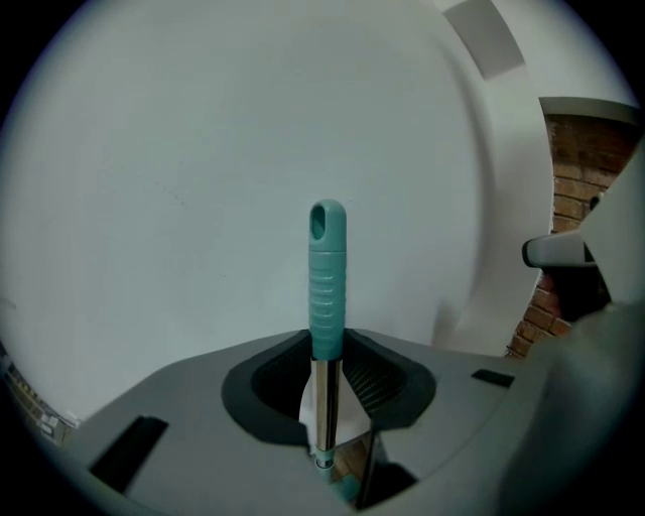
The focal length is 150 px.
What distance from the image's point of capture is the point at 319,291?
87 millimetres

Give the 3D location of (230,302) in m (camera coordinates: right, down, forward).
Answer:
(-0.055, 0.027, 0.080)

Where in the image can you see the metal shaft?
(323, 408)

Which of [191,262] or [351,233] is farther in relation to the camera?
[351,233]

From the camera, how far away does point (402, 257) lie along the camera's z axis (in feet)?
0.41

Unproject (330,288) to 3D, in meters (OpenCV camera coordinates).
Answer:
(0.004, 0.018, 0.086)

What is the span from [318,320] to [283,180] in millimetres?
82

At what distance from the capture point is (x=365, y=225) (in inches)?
3.98

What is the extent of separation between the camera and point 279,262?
0.09m

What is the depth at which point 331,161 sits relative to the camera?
80 millimetres

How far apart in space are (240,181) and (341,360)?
0.12 metres

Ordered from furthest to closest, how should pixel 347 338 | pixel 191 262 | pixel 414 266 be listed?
pixel 414 266 → pixel 347 338 → pixel 191 262

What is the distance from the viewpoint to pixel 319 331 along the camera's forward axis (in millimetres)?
88

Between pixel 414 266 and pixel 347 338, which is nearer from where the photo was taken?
pixel 347 338

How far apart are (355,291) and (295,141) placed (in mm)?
107

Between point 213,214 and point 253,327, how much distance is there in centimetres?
7.3

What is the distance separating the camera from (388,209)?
10.5 centimetres

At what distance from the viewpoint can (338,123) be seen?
2.92 inches
